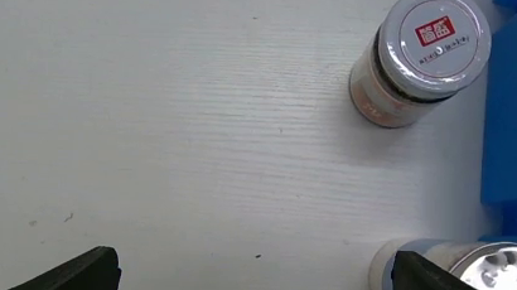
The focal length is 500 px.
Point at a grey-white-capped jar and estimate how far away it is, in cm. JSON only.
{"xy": [426, 52], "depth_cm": 27.1}
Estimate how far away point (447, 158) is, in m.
0.364
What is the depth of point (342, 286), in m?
0.357
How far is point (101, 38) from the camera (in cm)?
35.9
